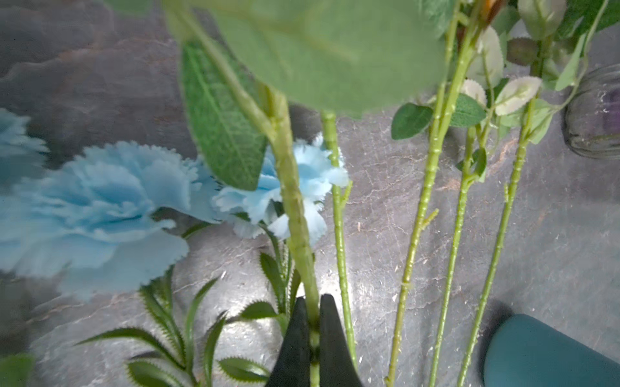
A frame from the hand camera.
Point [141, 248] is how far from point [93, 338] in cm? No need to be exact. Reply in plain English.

The direct distance between point [93, 338] and point [141, 248] works out to 9 cm.

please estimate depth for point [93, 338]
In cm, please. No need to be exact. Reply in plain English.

In this image, the depth of point [93, 338] is roughly 11 cm.

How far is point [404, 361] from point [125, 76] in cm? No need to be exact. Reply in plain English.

The estimated distance from point [125, 76] to point [404, 361] is 28 cm.

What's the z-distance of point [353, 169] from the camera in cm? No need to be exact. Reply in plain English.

In camera coordinates, point [353, 169] has a depth of 16 cm.

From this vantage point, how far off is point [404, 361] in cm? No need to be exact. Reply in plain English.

Looking through the camera, point [404, 361] is about 20 cm away.

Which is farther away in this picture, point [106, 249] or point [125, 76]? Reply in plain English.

For point [106, 249] versus point [125, 76], the deeper object is point [125, 76].

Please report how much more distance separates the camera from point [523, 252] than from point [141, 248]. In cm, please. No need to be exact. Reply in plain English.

Relative to the camera, point [523, 252] is deeper than point [141, 248] by 19 cm.

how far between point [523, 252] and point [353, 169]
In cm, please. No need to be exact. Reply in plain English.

The direct distance between point [523, 252] and point [353, 169] works out to 26 cm.

